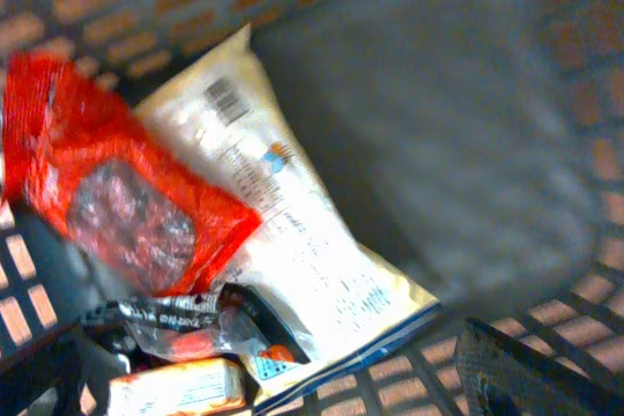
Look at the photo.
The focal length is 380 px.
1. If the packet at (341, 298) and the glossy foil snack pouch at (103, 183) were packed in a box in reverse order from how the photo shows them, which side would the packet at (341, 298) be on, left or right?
left
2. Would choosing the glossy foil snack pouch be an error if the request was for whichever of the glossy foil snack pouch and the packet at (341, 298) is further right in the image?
yes
